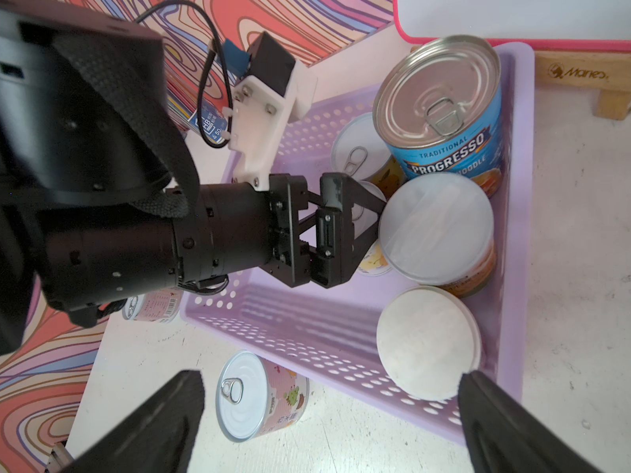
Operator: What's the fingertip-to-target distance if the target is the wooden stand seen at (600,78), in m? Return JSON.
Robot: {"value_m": 0.265}
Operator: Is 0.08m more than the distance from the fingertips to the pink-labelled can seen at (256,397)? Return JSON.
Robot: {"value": false}
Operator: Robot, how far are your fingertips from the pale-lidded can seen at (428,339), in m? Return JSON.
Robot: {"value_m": 0.102}
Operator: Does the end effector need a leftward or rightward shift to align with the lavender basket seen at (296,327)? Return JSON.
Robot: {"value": "left"}
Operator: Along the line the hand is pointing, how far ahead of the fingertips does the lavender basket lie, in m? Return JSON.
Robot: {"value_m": 0.183}
